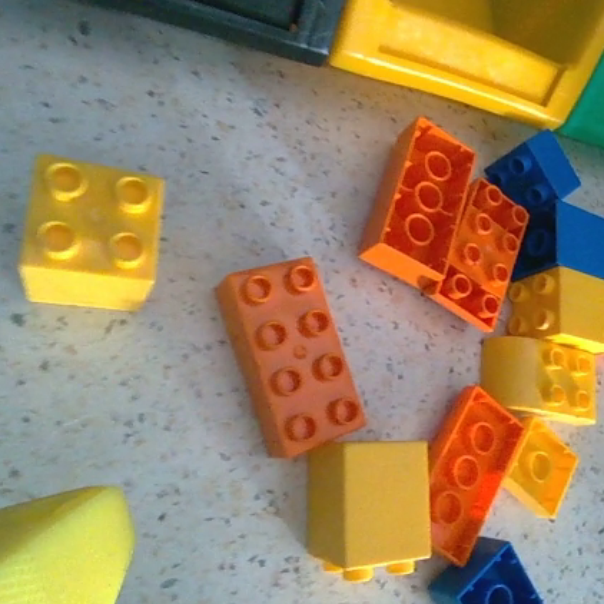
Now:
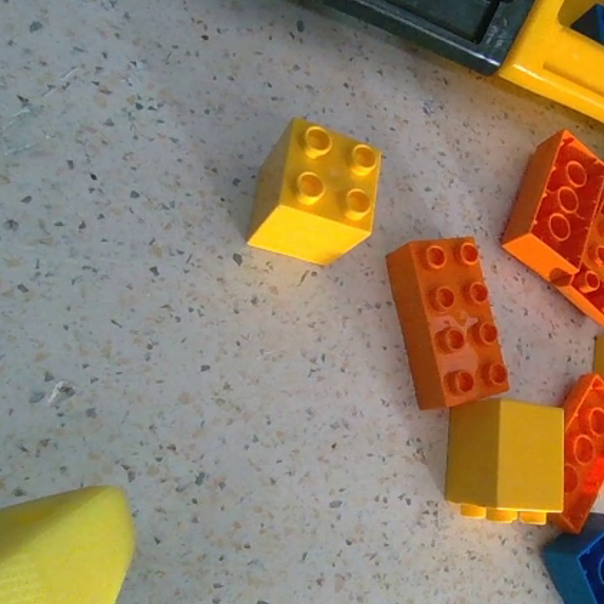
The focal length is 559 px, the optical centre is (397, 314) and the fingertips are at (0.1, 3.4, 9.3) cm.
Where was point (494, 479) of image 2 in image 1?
[342, 537]
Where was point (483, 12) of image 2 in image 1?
out of view
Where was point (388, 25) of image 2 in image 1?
[179, 20]
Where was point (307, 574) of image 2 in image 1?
out of view
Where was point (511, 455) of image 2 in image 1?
[361, 507]
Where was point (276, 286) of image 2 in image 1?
[74, 345]
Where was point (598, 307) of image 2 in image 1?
[474, 312]
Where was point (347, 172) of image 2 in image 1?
[115, 212]
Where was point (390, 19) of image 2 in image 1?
[178, 14]
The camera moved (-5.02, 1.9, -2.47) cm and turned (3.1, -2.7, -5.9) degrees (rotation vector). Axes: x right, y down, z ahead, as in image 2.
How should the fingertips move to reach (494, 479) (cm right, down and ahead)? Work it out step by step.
Same point in image 1: (342, 537)
Lens distortion: small
Without the rotation = (342, 537) rotated by (-3.1, 2.7, 5.9) degrees = (343, 566)
Shift in x = 343 − 494 = -151 px
Pixels from centre = 343 − 397 = -54 px
Depth = (focal length × move right − pixels from centre × move ahead) / shift = (559 × (-5.02) − (-54) × (-2.47)) / (-151) = (-2806.18 − 133.38) / (-151) = -2939.56 / (-151) = 19.5 cm
Right of the camera = (x − centre x) × depth / focal length = (494 − 397) × 19.5 / 559 = 3.4 cm
Down from the camera = (y − centre y) × depth / focal length = (479 − 314) × 19.5 / 559 = 5.8 cm
From the fingertips = (right, down, depth) − fingertips = (3.4, 5.8, 19.5) − (0.1, 3.4, 9.3) = (3.3, 2.4, 10.2) cm
If I closed now, would that point be between the fingertips? no
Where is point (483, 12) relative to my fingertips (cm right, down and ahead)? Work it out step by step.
Same point in image 1: out of view, so can't triangulate
Depth by eye ≈ 22.3 cm
Right of the camera ≈ 3.4 cm
Down from the camera ≈ -12.2 cm
From the fingertips = (right, down, depth) − fingertips = (3.4, -12.2, 22.3) − (0.1, 3.4, 9.3) = (3.3, -15.6, 13.0) cm
If I closed now, would that point be between the fingertips? no
